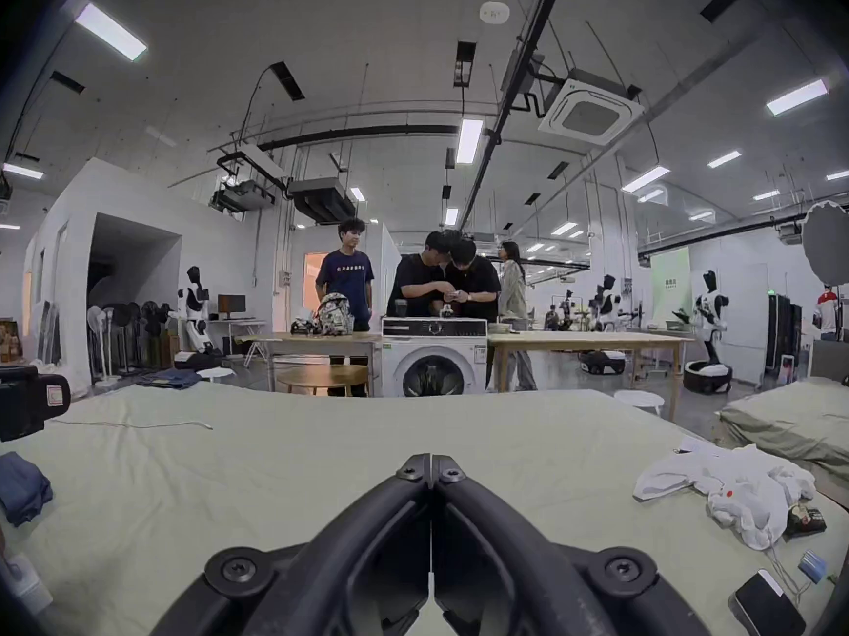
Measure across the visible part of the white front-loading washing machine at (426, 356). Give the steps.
Real span ≈ 57.7 cm
Endpoints: (381, 356), (486, 358)
Apparent span = √((486 − 381)² + (358 − 356)²) = 105 px
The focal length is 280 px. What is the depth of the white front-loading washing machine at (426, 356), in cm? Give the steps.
Depth = focal length × real span / apparent span = 280 × 57.7 / 105 = 153.9 cm
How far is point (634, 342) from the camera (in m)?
1.511
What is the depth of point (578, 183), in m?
5.957
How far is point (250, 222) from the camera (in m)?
5.345
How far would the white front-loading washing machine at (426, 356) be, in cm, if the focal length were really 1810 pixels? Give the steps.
Depth = focal length × real span / apparent span = 1810 × 57.7 / 105 = 994.6 cm
